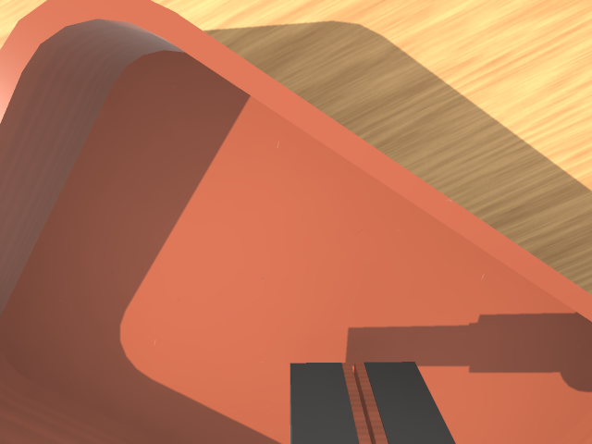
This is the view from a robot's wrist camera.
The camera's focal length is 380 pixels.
Taking 0.06 meters as the threshold, is the spot at [458, 183] beyond it from the camera? (Y/N)
Y
What is the distance between the tray seen at [240, 253] and the spot at [91, 134], measured point to point in m?
0.042
depth of the spot at [91, 134]
(Unit: m)
0.084
Report the depth value at the spot at [269, 16]. (Unit: m)
0.080
Measure the spot at [113, 67] to the spot at [524, 219], straight line. (Unit: m)
0.098
The spot at [500, 228] from the spot at [269, 16], distance in m?
0.073
Need depth of the spot at [113, 67] from the camera. (Unit: m)
0.076
the depth at the tray seen at [240, 253] in m?
0.092
